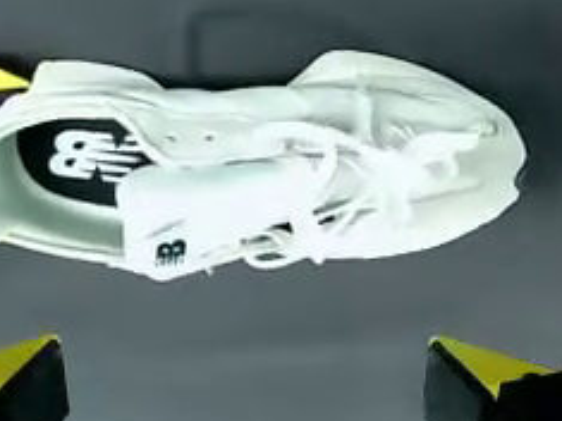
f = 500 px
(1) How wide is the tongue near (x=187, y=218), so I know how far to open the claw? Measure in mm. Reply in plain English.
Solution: I'd put it at 35 millimeters.
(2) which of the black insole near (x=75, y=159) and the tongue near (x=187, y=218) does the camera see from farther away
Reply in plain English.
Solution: That's the black insole.
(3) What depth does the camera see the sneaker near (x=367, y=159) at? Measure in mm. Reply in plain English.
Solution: That's 192 millimeters.
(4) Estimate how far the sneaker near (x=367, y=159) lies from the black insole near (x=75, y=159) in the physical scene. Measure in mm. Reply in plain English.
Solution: Around 144 millimeters.
